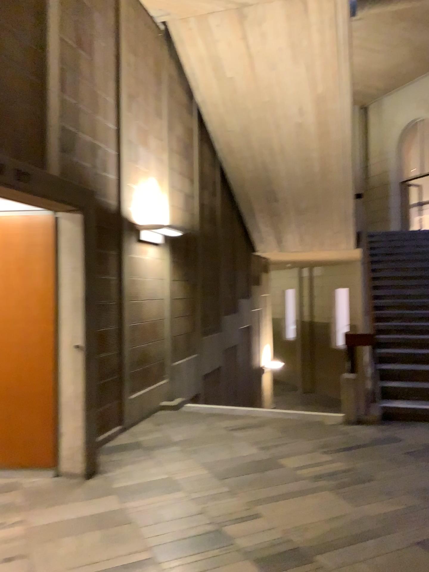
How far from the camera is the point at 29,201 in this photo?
10.6ft

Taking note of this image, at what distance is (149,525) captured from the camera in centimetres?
290

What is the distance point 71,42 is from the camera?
4293 mm

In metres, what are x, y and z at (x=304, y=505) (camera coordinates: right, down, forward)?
(0.59, 1.48, 3.14)

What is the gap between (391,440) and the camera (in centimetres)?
448

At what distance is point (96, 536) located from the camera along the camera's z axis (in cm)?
278

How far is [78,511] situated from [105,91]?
12.8ft

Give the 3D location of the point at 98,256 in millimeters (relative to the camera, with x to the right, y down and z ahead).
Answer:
(-1145, -226, 4738)

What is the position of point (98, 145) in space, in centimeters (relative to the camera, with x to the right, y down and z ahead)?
(-115, -135, 478)

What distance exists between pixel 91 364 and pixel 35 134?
217 centimetres

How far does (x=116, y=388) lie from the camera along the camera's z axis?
498 centimetres

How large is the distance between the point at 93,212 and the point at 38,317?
1328 millimetres

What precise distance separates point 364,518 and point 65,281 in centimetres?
265

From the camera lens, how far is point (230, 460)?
3996 millimetres

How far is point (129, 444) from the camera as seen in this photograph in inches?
176

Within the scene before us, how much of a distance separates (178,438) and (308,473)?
1452 mm

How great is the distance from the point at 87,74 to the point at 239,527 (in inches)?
161

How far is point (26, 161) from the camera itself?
3646mm
